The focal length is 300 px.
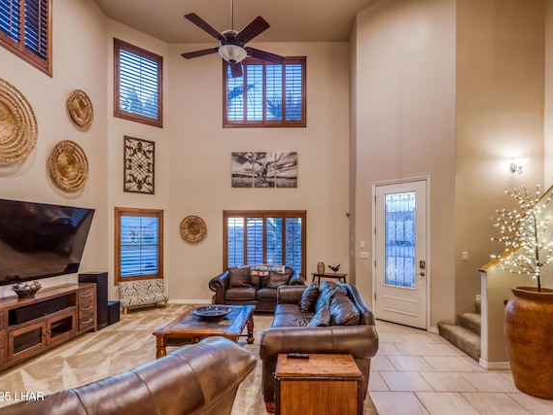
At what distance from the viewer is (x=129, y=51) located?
21.0 feet

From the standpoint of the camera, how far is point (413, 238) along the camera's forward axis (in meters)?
4.85

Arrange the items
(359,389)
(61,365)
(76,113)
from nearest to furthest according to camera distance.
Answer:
(359,389)
(61,365)
(76,113)

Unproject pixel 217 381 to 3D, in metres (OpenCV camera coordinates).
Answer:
(-0.27, 0.80, 1.39)

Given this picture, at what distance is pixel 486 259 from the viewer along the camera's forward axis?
14.4ft

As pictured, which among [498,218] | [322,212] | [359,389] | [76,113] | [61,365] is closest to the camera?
[359,389]

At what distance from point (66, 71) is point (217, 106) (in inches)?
110

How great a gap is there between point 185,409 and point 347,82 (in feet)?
22.5

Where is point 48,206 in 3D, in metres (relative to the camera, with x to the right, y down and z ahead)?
(-3.12, -0.01, 4.20)

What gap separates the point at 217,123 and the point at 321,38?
9.88ft

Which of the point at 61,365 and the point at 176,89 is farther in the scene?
the point at 176,89

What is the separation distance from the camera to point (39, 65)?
14.7 feet

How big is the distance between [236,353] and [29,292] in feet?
12.3

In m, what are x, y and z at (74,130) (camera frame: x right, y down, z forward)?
(-3.40, -1.29, 5.16)

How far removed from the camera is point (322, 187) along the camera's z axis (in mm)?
6674

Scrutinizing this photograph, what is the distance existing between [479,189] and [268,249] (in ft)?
13.5

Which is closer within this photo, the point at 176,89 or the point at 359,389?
the point at 359,389

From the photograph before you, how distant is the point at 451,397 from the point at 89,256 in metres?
5.76

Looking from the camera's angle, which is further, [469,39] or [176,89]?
[176,89]

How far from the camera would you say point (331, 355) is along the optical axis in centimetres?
247

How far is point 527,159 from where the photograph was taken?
436 cm

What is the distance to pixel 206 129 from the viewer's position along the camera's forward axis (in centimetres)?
685

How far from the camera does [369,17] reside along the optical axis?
561 cm
